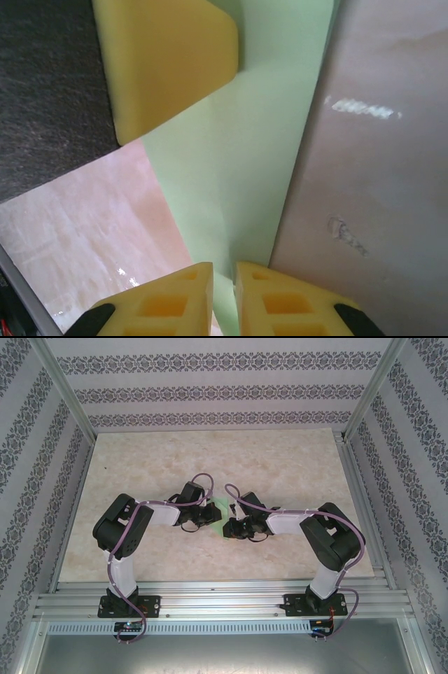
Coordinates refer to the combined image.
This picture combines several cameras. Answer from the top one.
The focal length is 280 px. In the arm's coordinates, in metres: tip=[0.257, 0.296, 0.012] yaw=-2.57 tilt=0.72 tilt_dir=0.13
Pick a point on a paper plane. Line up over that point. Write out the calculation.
Paper plane: pixel (238, 160)
Where the gripper would land: (229, 272)
Offset right in the picture ≈ 0.004 m
Offset up in the picture ≈ 0.039 m
Picture right, in the arm's axes = (cos(yaw), sin(yaw)) = (cos(-2.57), sin(-2.57)) = (-0.841, -0.541)
Picture up, in the arm's axes = (-sin(yaw), cos(yaw)) = (0.541, -0.841)
Move = offset right * picture right + offset up * picture up = 0.004 * (-0.841, -0.541) + 0.039 * (0.541, -0.841) = (0.018, -0.035) m
New position = tip + move = (0.257, 0.296) + (0.018, -0.035) = (0.275, 0.261) m
Distance to move = sqrt(0.018^2 + (-0.035)^2) = 0.039 m
Lined up already (within 0.02 m)? 0.039 >= 0.02, so no
